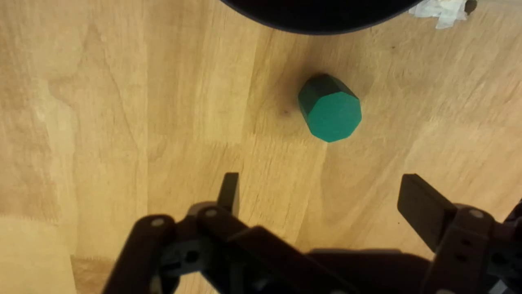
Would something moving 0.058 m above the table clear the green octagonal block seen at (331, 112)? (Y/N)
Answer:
Y
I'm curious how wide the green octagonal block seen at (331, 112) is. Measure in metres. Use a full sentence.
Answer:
The green octagonal block seen at (331, 112) has a width of 0.036 m.
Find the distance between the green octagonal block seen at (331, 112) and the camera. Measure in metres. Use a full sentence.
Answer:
Along the camera's viewing axis, the green octagonal block seen at (331, 112) is 0.205 m out.
